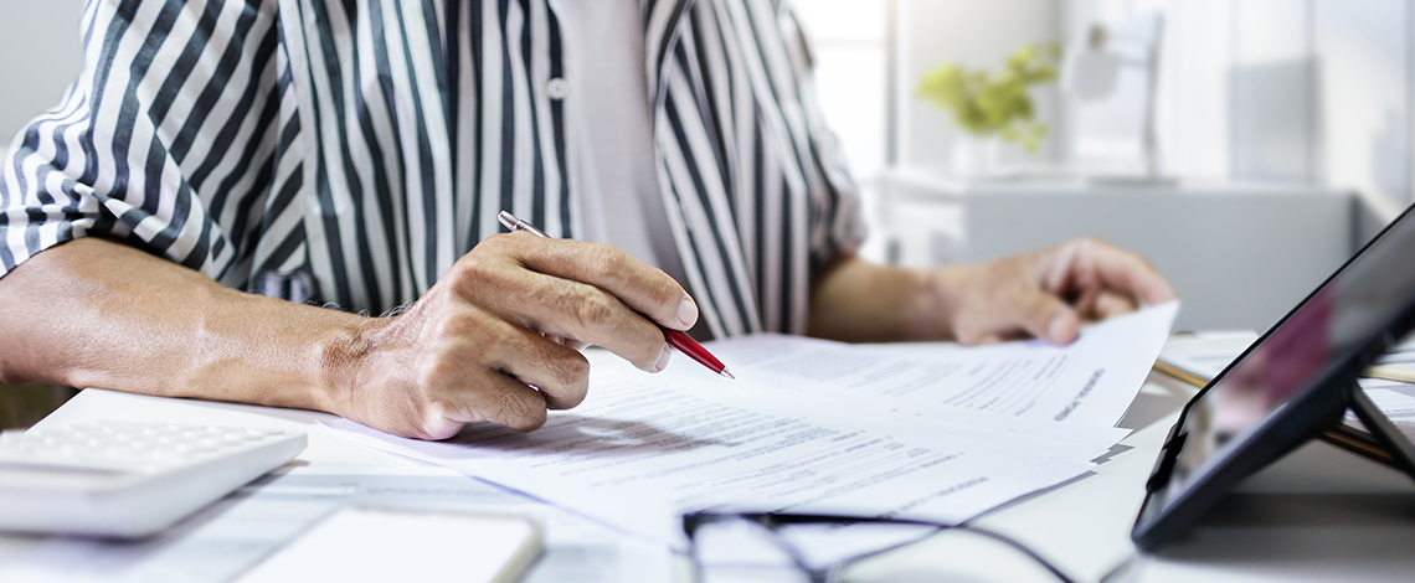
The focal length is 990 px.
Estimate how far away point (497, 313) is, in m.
0.402
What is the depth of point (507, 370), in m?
0.399
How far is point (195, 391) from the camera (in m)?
0.462
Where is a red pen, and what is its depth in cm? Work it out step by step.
Position in the image: (669, 333)
Edges: (503, 211), (735, 378)
Span in pixels = sqrt((735 - 503)^2 + (378 - 211)^2) = 286 px
True span ≈ 12.0 cm
Distance = focal length * true span / span in pixels = 990 * 12.0 / 286 = 41.5 cm
